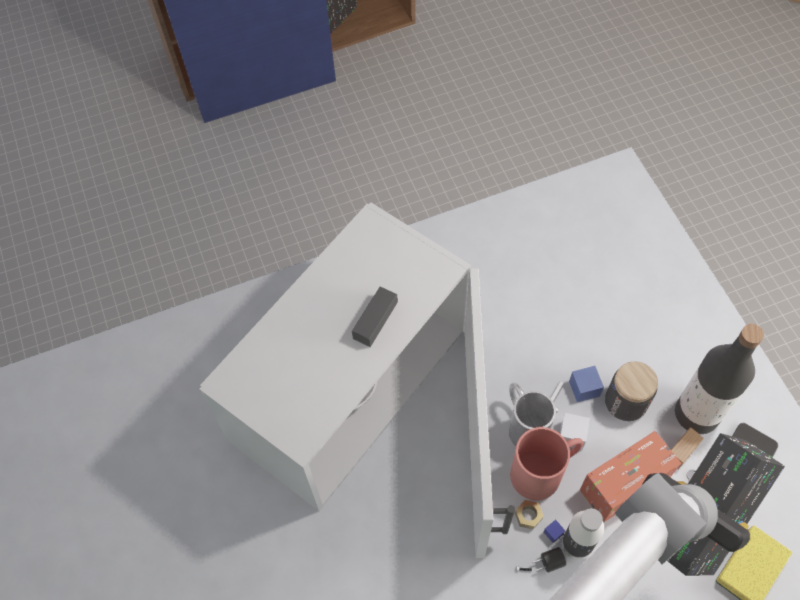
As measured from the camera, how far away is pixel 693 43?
2778 mm

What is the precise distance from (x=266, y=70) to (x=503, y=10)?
0.775 metres

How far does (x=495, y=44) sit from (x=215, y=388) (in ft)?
5.817

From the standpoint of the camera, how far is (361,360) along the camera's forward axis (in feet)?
4.531

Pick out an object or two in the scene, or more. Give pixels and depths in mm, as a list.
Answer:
- cube (554, 531): 1456 mm

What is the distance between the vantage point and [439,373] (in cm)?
161.1

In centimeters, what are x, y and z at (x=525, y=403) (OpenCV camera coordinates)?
(20.3, 16.7, 151.8)

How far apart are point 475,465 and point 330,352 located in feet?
0.906

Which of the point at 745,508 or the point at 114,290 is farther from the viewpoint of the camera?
the point at 114,290

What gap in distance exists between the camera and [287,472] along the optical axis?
1.419 metres

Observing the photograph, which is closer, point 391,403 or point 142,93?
point 391,403

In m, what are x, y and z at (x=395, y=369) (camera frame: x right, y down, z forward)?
(-0.008, 0.119, 1.606)

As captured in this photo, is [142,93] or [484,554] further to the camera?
[142,93]

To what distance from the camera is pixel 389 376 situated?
63.01 inches

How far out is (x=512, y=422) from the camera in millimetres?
1498

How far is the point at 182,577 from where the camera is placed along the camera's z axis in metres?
1.459

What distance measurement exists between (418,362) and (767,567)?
632 mm

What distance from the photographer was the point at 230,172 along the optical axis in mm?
2598
